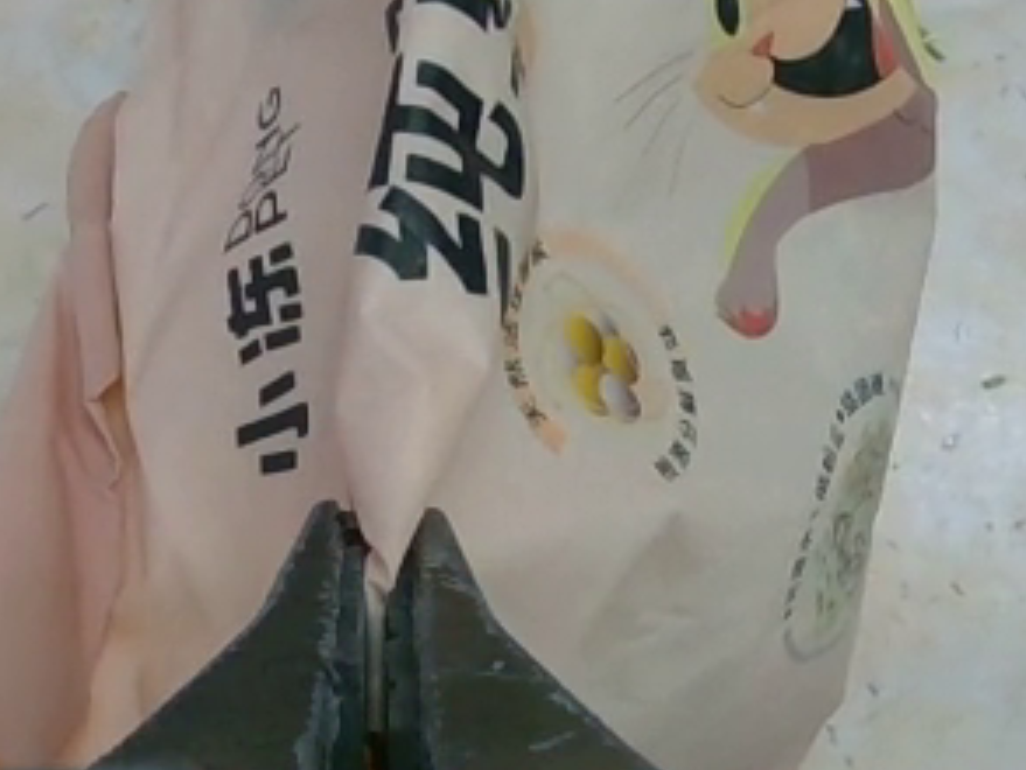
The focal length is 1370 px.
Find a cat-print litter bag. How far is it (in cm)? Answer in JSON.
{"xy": [505, 208], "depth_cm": 15.3}
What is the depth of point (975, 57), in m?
0.33
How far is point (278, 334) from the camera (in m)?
0.18
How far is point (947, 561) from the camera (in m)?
0.29
